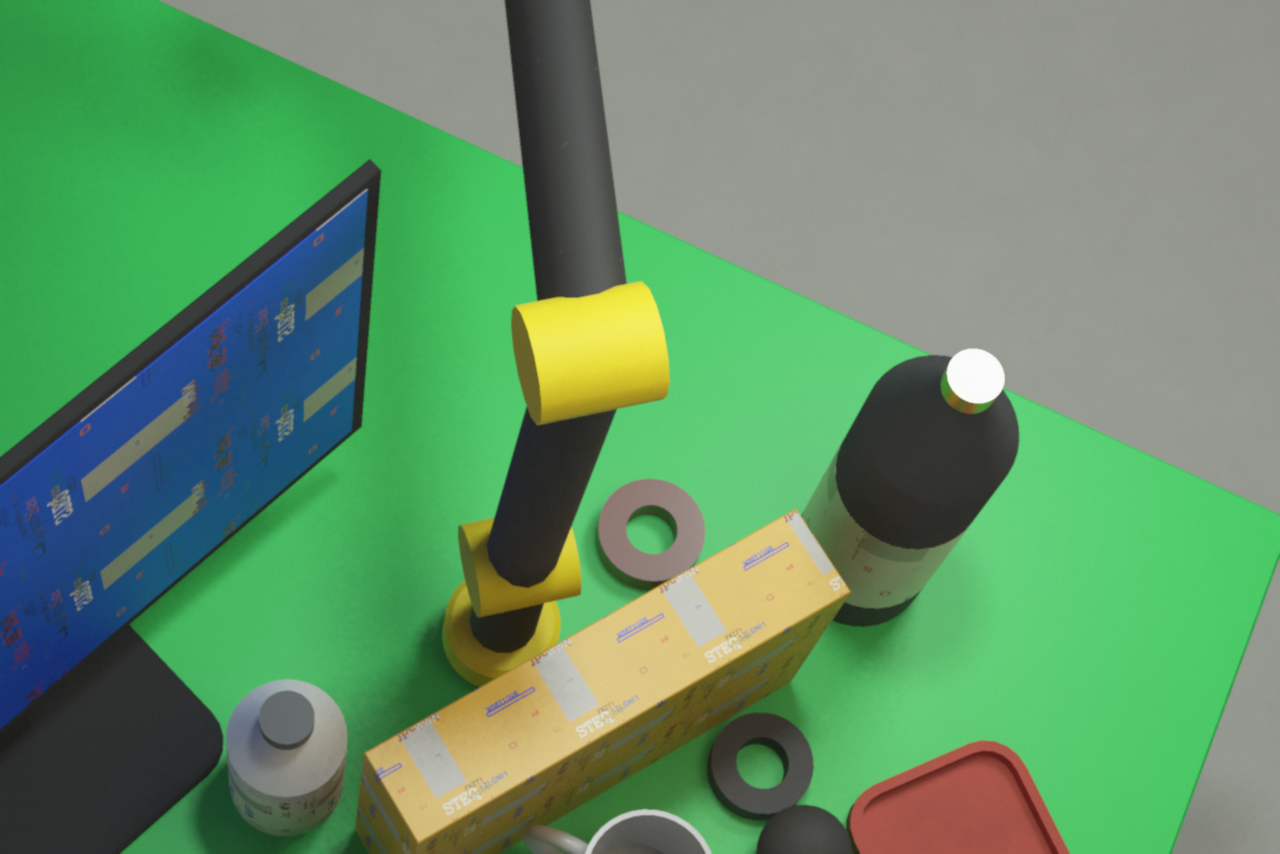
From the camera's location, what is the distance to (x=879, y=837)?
5.272ft

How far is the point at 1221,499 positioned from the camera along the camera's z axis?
5.637ft

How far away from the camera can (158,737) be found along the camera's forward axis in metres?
1.567

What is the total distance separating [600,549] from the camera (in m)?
1.641

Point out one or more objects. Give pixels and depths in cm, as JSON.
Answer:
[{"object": "bottle", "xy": [286, 757], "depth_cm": 145.4}]

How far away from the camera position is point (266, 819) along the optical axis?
1530 mm

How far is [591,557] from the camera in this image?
64.98 inches

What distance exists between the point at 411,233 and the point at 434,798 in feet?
1.490

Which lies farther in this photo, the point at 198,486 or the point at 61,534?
the point at 198,486

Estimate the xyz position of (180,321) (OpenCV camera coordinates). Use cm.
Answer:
(-21.1, -4.8, 121.8)

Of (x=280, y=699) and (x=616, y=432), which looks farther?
(x=616, y=432)

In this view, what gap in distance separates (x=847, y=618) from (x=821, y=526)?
0.320 ft

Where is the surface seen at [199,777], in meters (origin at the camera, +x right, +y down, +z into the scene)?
(-0.259, 0.206, 1.562)

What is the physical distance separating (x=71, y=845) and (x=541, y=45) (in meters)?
0.592

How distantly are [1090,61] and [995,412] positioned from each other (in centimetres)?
128.8

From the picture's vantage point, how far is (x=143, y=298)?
1675mm

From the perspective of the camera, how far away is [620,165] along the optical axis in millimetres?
2521

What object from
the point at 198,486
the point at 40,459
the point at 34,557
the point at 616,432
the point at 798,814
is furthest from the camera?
the point at 616,432
